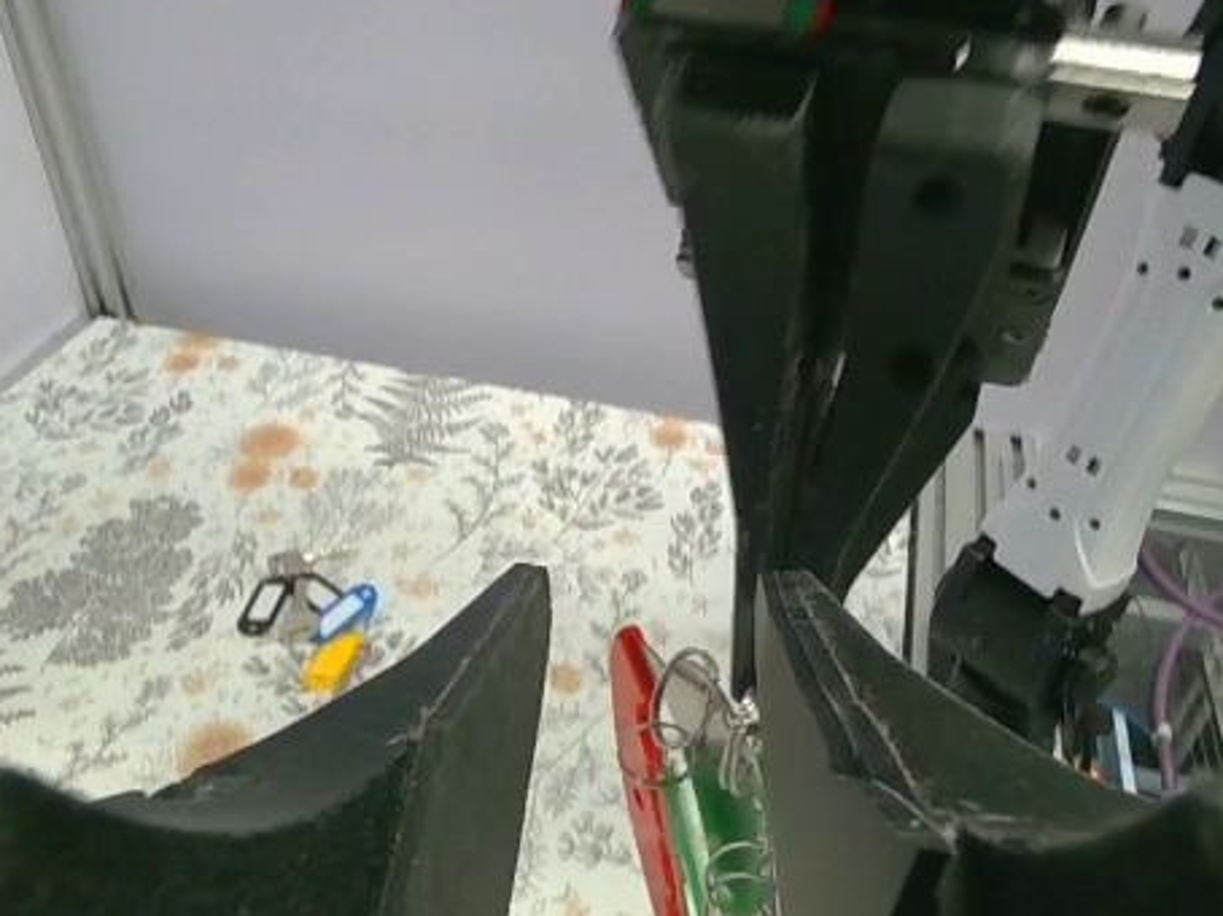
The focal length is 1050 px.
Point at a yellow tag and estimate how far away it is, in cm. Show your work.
Pixel: (338, 653)
Edge pixels: (312, 688), (354, 632)
Size in pixels = √((354 − 312)² + (688 − 632)²) = 70 px
True size ≈ 4.1 cm
Distance = focal length × true size ÷ size in pixels = 1050 × 4.1 ÷ 70 = 61.5 cm
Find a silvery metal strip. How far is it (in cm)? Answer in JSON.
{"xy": [22, 6], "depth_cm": 78.2}
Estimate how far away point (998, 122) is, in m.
0.132
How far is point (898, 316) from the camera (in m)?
0.156
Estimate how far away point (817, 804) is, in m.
0.096
